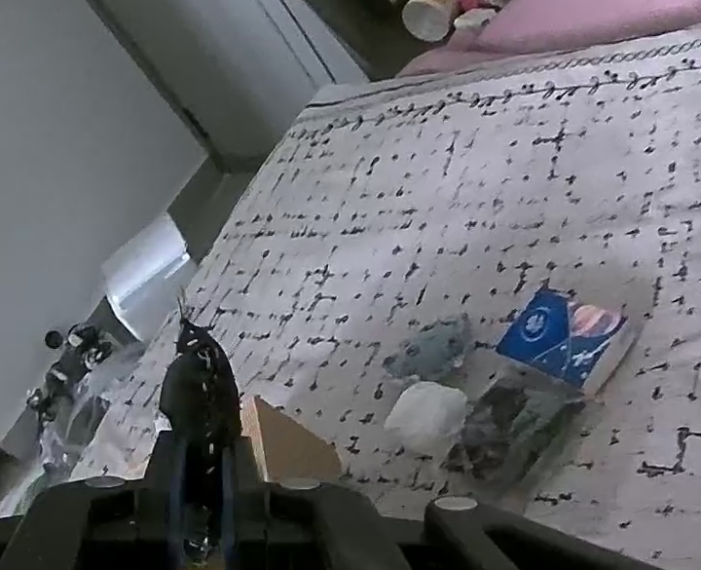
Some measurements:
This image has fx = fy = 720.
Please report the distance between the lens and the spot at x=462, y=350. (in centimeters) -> It's 46.2 centimeters away.
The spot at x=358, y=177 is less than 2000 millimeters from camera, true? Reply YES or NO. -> YES.
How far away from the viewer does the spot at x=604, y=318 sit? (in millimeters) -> Approximately 406 millimeters.
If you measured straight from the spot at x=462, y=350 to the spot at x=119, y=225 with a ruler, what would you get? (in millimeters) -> They're about 1346 millimeters apart.
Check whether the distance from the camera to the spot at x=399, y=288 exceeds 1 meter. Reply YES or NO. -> NO.
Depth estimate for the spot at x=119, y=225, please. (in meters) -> 1.646 meters or so.
